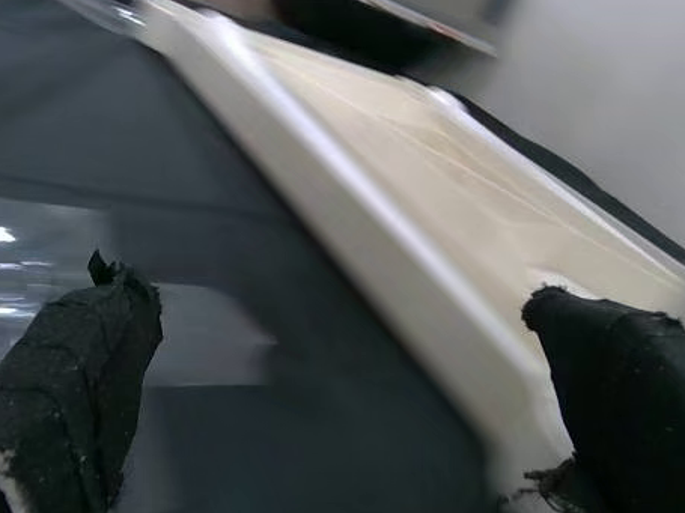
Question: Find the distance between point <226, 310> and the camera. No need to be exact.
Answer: About 23 centimetres

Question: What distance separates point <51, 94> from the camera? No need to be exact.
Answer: About 32 centimetres

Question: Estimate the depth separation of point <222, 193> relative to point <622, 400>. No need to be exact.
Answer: About 23 centimetres

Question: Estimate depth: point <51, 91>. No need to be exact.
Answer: About 32 centimetres

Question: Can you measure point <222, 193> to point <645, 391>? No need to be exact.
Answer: About 26 centimetres

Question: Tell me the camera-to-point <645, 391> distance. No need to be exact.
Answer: About 8 centimetres

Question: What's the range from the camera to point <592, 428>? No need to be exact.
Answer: About 9 centimetres

